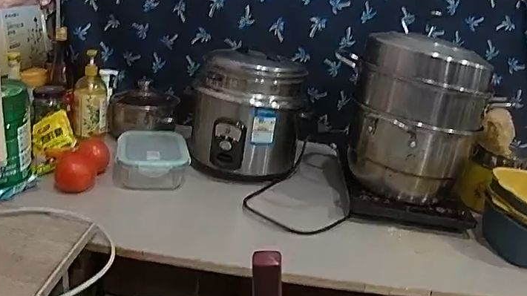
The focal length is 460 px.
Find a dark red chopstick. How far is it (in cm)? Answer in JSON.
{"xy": [268, 285], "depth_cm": 10.7}
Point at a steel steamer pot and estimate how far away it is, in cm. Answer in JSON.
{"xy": [419, 126], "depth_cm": 81.6}
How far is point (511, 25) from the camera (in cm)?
105.0
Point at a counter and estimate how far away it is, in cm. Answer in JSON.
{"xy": [192, 226], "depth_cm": 79.8}
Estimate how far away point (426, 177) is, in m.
0.869
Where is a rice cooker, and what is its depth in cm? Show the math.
Position in the image: (248, 126)
Edges: (244, 178), (250, 52)
Apparent span = sqrt((250 - 244)**2 + (178 - 52)**2) = 126 px
True span ~ 26.8 cm
Depth = focal length * true span / apparent span = 460 * 26.8 / 126 = 97.8 cm
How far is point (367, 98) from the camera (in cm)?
88.1
